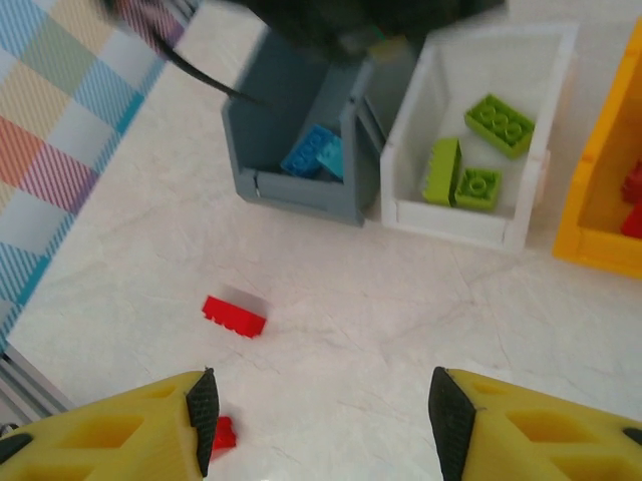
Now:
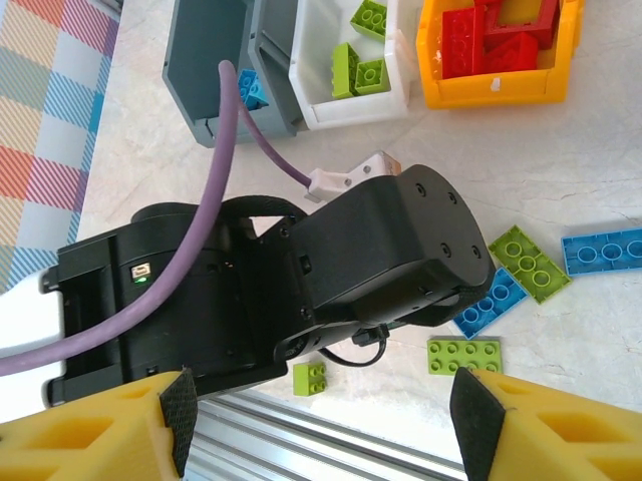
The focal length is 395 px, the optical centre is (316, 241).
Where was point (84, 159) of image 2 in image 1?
[100, 159]
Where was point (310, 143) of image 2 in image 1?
[374, 239]
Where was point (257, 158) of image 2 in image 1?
[301, 233]
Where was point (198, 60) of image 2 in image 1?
[267, 101]
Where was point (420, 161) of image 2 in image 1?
[519, 314]
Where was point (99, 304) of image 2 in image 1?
moved
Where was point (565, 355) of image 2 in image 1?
out of view
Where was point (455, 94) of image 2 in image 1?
[601, 254]
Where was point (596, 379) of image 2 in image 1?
out of view
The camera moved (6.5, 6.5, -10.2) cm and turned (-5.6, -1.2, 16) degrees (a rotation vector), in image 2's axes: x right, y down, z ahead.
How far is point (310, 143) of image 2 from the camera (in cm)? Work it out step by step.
Same point in image 1: (374, 239)
Lens distortion: small
Corrected for the turn = (374, 239) rotated by (5.6, 1.2, -16) degrees = (375, 183)
Parallax in x = 375 - 310 = 65 px
Pixels from centre = 375 - 316 = 59 px
Depth = (focal length * move right - pixels from centre * move ahead) / parallax = (395 * 6.5 - 59 * (-10.2)) / 65 = (2567.5 - (-601.8)) / 65 = 3169.3 / 65 = 48.8 cm
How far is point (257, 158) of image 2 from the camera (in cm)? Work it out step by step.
Same point in image 1: (301, 233)
Lens distortion: small
Corrected for the turn = (301, 233) rotated by (5.6, 1.2, -16) degrees = (302, 198)
Parallax in x = 302 - 257 = 45 px
Pixels from centre = 302 - 316 = -14 px
Depth = (focal length * move right - pixels from centre * move ahead) / parallax = (395 * 6.5 - (-14) * (-10.2)) / 45 = (2567.5 - 142.8) / 45 = 2424.7 / 45 = 53.9 cm
